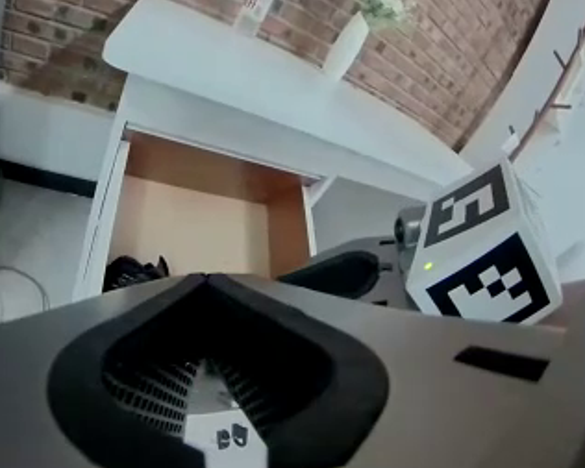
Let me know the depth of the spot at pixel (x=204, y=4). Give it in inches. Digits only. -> 21.3
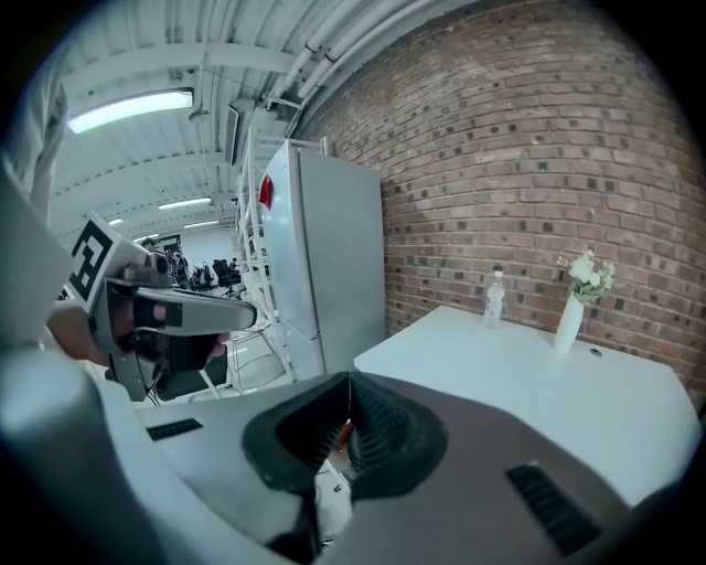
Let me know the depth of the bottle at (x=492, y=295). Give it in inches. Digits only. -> 20.2
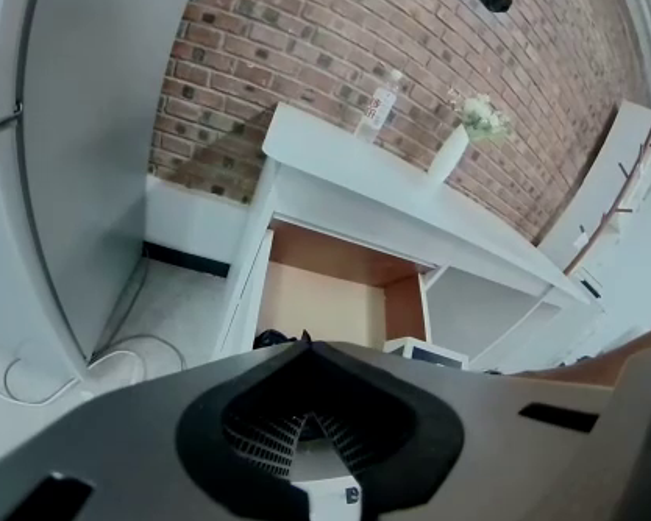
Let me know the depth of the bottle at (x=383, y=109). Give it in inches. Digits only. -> 22.4
